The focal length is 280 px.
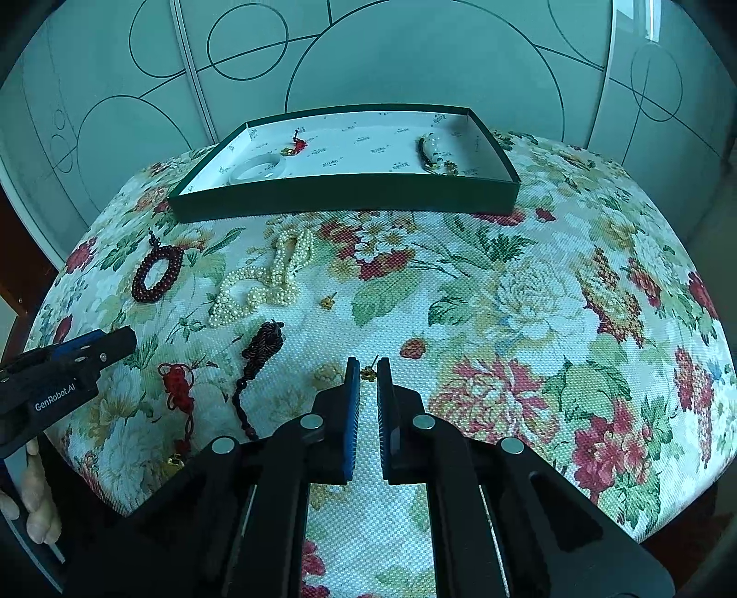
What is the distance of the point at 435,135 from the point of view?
308 mm

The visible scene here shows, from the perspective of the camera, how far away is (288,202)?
9.03 inches

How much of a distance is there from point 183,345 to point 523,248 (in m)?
0.264

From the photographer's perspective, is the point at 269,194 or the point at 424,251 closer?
the point at 424,251

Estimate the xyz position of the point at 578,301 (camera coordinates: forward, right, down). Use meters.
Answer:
(0.164, 0.151, 0.003)

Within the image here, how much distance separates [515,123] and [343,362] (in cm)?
48.2

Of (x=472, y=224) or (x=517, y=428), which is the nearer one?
(x=517, y=428)

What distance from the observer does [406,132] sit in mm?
334

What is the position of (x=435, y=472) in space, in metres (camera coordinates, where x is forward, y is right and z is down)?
(0.059, 0.016, 0.043)

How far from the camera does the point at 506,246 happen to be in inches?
7.87

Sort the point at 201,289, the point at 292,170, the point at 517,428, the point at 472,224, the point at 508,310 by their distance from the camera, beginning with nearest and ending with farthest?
the point at 517,428, the point at 508,310, the point at 201,289, the point at 472,224, the point at 292,170

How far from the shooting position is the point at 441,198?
0.704ft

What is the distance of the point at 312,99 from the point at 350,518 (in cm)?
52.4

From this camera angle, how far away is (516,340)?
0.501ft

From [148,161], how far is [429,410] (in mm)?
739

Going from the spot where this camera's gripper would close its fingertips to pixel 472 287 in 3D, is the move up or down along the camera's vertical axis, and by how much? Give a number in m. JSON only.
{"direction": "up", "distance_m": 0.043}

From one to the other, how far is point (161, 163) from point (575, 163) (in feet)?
2.379

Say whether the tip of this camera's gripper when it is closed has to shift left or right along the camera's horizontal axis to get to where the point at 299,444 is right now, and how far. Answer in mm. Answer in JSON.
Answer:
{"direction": "left", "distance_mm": 20}

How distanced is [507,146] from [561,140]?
19.9 cm

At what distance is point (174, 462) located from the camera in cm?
11.6

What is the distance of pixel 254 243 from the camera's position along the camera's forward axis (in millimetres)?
221

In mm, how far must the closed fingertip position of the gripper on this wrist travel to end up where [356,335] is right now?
38

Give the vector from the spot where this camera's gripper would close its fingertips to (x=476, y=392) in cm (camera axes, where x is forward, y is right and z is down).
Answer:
(0.8, 5.6, 1.4)

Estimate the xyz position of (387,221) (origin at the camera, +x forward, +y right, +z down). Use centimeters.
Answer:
(22.3, 1.4, -6.0)

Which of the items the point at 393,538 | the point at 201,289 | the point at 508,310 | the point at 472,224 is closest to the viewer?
the point at 393,538

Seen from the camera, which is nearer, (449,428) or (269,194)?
(449,428)

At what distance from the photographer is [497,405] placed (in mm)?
132
